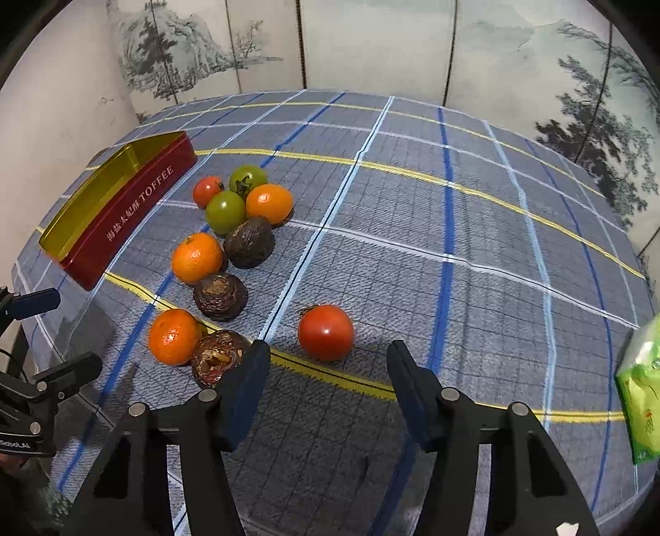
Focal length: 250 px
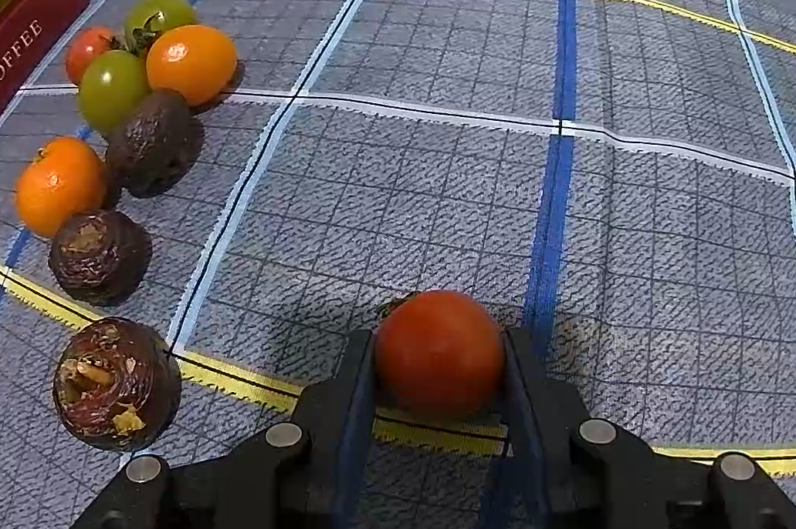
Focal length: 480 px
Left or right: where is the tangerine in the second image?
left
